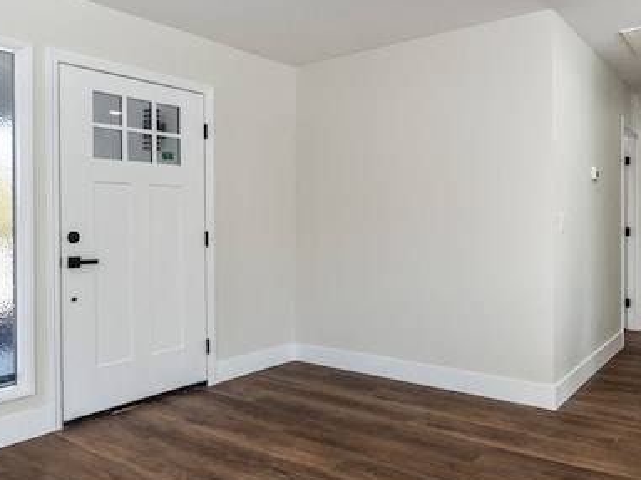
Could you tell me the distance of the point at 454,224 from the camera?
3914 millimetres

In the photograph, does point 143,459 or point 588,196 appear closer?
point 143,459

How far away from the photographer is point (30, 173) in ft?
11.2

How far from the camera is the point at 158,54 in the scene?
3.98m

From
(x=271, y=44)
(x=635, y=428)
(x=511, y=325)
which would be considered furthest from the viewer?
(x=271, y=44)

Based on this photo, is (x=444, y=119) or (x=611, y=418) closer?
(x=611, y=418)

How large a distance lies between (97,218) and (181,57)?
1281 mm

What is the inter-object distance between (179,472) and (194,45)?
286cm

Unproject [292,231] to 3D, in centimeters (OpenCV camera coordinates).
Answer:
(-23, -8, 497)

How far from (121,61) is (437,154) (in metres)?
2.20

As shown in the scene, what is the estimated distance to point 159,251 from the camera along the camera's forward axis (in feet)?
13.3

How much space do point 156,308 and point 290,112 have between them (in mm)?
1986

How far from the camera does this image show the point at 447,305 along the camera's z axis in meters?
3.97

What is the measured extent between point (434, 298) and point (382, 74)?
70.0 inches

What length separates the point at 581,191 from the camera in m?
3.87

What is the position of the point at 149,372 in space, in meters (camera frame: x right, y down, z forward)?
(-1.11, 0.88, 4.00)

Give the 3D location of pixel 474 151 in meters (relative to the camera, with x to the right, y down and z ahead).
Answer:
(1.08, -0.62, 3.77)

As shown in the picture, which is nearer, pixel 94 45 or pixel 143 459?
pixel 143 459

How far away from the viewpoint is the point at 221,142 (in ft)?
14.4

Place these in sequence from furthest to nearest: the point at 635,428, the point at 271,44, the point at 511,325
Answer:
the point at 271,44 > the point at 511,325 > the point at 635,428

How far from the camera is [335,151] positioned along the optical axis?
183 inches

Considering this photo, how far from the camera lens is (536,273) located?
350 centimetres

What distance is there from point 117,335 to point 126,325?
0.08 metres
